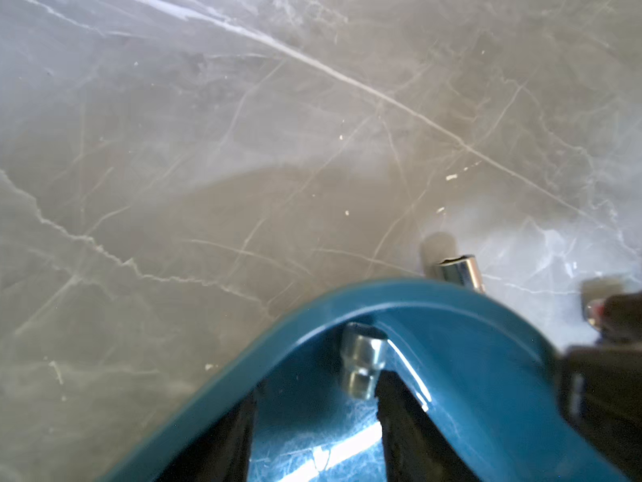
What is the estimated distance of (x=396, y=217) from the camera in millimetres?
126

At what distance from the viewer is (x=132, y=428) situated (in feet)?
0.335

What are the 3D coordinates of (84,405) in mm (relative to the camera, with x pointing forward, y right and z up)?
(100, -90, -58)

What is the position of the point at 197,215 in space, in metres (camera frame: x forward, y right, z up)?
(0.111, -0.052, 0.010)

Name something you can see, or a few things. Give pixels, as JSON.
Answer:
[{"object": "storage box", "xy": [468, 346]}]

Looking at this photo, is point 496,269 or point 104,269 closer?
point 104,269

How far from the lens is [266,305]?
114 millimetres

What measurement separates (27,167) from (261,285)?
0.336ft

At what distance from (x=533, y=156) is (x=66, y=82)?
0.723 ft

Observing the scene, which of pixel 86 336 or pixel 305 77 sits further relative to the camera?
pixel 305 77

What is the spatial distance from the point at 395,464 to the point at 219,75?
15.2 centimetres

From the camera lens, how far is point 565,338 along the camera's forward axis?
13.7 centimetres

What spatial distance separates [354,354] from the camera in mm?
103

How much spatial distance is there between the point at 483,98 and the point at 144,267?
0.177 metres

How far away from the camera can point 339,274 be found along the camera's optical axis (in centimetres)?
12.0

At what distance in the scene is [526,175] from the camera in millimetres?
140

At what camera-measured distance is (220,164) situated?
4.51 inches
